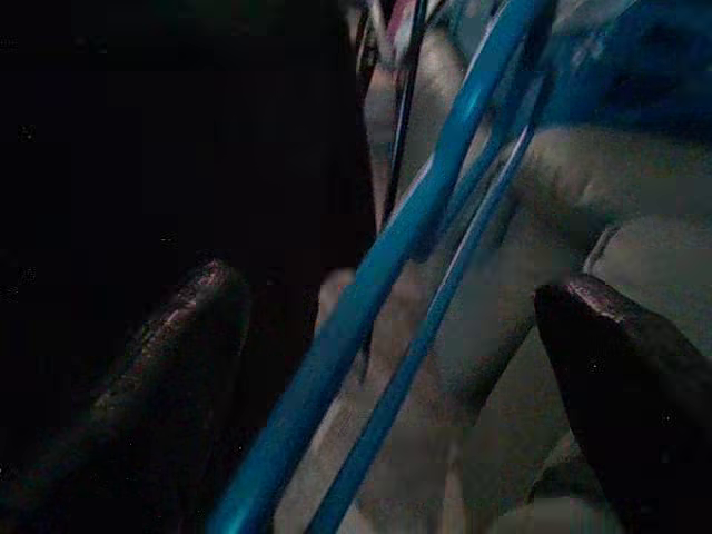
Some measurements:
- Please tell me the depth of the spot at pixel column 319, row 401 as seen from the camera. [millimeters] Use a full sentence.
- From the viewpoint of this photo, the spot at pixel column 319, row 401 is 74 millimeters away.
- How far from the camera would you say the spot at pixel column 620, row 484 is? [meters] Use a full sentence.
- From where the picture was taken, the spot at pixel column 620, row 484 is about 0.072 meters away.
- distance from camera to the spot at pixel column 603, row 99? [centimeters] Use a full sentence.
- In this image, the depth of the spot at pixel column 603, row 99 is roughly 56.4 centimeters.
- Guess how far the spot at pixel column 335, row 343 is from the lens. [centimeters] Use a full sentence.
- The spot at pixel column 335, row 343 has a depth from the camera of 7.8 centimeters.
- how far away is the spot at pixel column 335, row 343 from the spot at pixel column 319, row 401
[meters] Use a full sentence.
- Between the spot at pixel column 319, row 401 and the spot at pixel column 335, row 343, the distance is 0.010 meters.
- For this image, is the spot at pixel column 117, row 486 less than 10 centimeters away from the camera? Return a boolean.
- true
